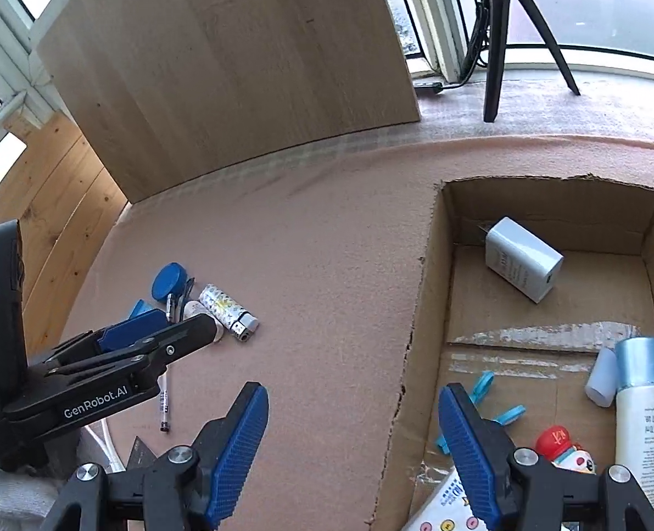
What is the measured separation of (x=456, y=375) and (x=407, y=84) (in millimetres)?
302

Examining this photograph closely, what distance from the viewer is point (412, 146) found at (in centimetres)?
31.7

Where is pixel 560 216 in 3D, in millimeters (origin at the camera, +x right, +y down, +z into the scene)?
(151, -36, 183)

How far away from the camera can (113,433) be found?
0.285m

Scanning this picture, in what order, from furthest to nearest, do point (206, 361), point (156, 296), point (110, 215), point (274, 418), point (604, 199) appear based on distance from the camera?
point (110, 215) > point (156, 296) > point (206, 361) > point (274, 418) > point (604, 199)

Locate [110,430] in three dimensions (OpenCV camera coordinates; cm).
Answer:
(-24.7, 17.4, 28.9)

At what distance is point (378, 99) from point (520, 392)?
32.7 cm

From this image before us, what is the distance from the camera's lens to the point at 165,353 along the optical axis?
0.566ft

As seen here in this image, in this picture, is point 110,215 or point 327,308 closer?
point 327,308

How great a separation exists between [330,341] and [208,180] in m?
0.347

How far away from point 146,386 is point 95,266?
0.518 meters

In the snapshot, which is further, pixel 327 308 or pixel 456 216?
pixel 327 308

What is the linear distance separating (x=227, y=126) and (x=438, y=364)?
397 millimetres

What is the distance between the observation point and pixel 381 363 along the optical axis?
0.217 metres

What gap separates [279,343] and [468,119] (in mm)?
305

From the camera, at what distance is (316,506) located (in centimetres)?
17.7

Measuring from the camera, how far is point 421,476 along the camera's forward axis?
160 millimetres

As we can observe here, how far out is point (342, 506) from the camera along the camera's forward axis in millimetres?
171

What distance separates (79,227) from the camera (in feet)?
1.715

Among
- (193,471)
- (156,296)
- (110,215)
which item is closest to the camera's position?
(193,471)

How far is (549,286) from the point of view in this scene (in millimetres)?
180

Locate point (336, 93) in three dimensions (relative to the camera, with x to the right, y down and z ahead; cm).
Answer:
(0.8, -20.0, 35.7)

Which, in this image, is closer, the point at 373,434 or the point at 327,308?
the point at 373,434
